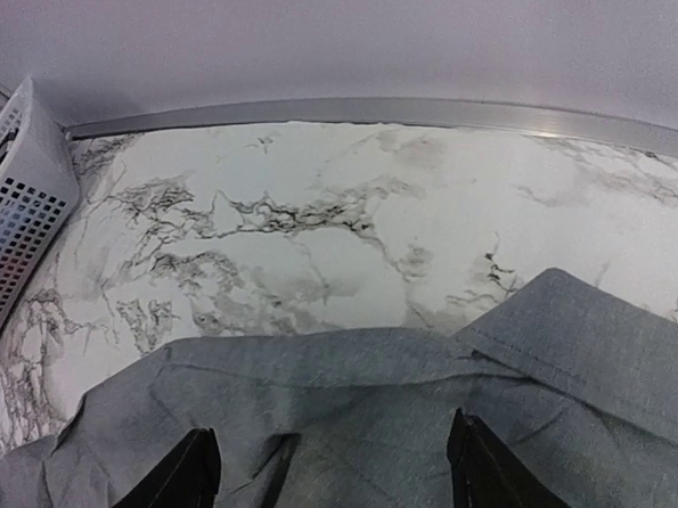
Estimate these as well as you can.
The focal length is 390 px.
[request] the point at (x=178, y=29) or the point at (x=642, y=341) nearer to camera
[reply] point at (x=642, y=341)
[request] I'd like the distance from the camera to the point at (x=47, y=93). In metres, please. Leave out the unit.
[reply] 0.398
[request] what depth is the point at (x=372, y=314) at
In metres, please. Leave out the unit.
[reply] 0.184
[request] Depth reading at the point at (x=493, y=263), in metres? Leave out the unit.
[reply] 0.169
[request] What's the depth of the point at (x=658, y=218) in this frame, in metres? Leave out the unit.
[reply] 0.141
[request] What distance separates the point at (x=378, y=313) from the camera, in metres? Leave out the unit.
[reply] 0.182
